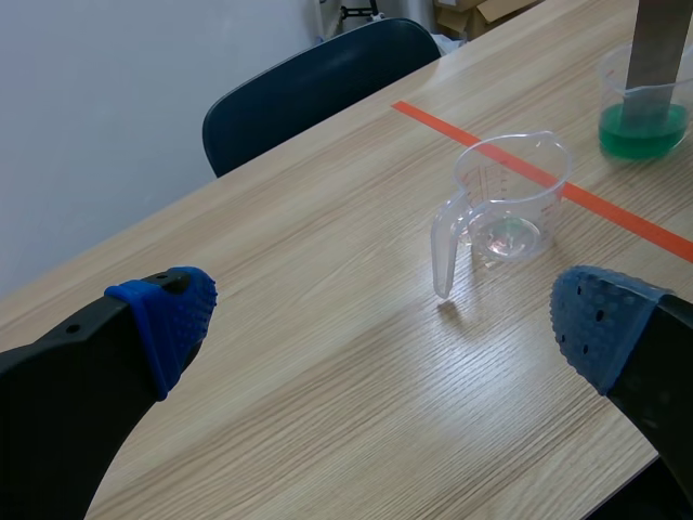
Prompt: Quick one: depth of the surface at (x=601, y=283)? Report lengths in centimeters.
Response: 8.8 centimeters

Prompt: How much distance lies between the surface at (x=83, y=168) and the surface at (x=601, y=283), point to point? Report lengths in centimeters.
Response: 84.5 centimeters

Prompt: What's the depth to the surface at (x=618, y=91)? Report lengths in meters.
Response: 0.394 meters

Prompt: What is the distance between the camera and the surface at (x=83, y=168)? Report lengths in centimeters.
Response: 73.3 centimeters

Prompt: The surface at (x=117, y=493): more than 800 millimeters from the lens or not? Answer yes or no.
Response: no

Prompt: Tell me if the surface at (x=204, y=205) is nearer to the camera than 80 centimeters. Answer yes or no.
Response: yes

